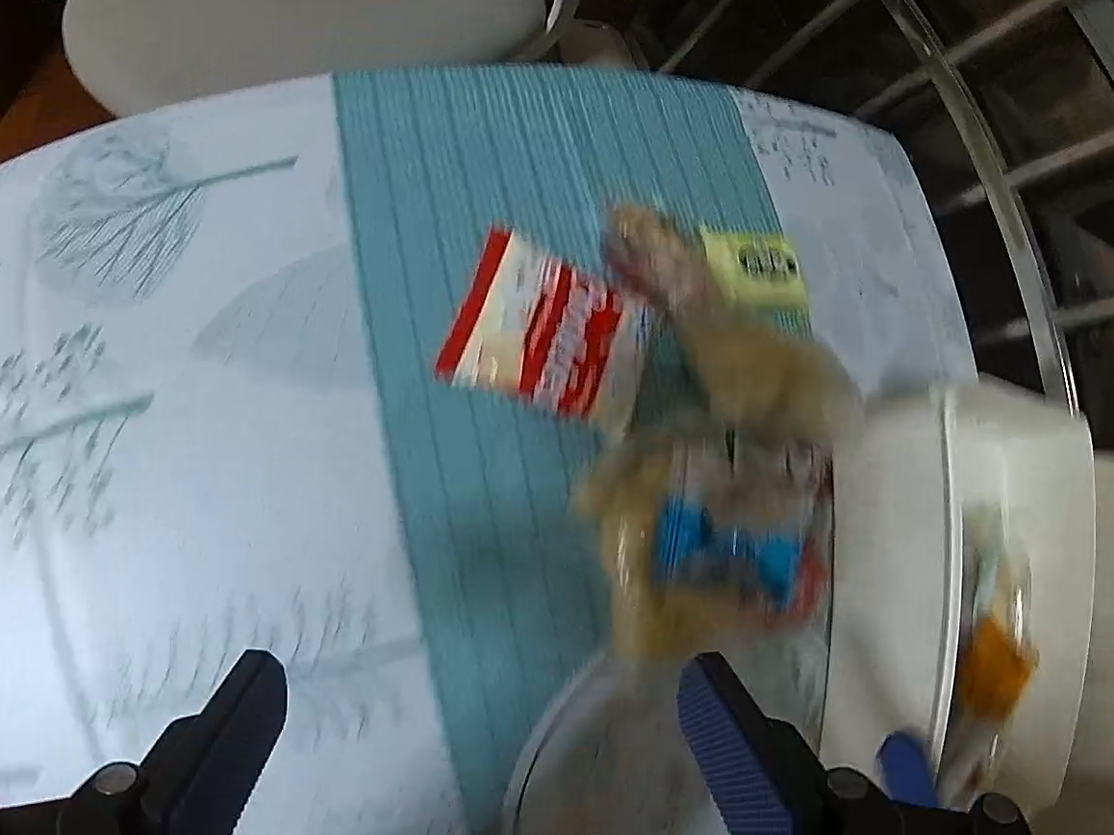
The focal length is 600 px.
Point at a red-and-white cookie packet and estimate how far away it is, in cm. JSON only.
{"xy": [542, 335], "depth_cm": 24.2}
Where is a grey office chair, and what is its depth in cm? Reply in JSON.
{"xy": [307, 12], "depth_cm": 40.5}
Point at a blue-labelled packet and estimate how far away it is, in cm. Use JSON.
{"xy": [730, 549], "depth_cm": 22.3}
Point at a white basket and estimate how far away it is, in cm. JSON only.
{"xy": [888, 526], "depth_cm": 24.6}
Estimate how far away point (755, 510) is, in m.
0.226
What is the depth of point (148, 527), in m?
0.208
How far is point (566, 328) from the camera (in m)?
0.245
